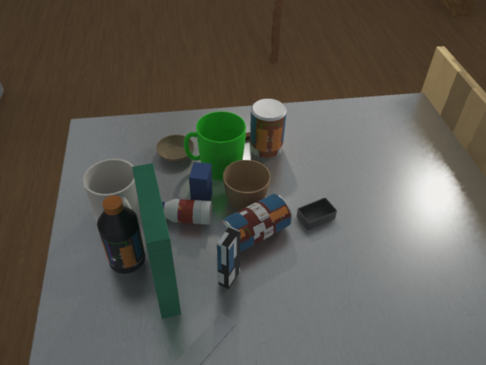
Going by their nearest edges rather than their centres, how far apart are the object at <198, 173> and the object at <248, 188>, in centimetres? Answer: 2.4 centimeters
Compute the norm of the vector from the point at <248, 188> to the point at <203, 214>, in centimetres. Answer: 13.2 centimeters
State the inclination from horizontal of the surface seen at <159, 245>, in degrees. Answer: 90°
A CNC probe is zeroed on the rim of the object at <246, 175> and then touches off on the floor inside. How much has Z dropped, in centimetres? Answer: 6.1 centimeters
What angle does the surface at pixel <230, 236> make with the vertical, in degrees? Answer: 89°
